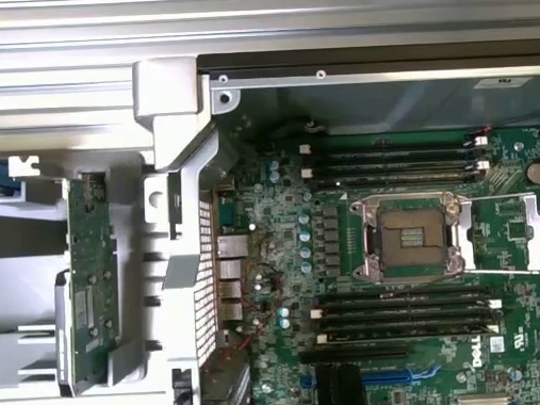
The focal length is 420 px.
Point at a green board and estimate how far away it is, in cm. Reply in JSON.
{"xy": [87, 329], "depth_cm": 31.3}
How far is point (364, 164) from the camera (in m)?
0.362
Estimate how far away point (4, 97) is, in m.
0.387
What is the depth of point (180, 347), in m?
0.207
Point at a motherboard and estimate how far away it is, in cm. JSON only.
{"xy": [386, 253], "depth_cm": 35.8}
